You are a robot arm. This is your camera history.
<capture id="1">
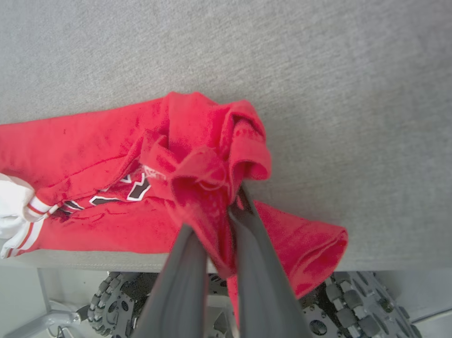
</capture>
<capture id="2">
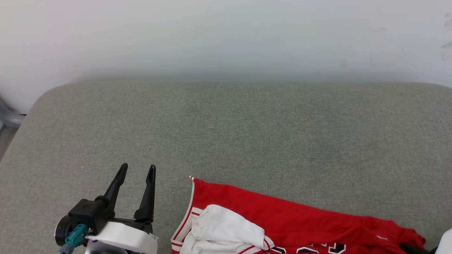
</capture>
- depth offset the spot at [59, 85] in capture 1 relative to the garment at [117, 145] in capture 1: 0.04 meters
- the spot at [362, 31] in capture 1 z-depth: 0.12 meters
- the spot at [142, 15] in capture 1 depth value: 0.17 meters
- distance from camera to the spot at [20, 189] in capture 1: 0.23 meters
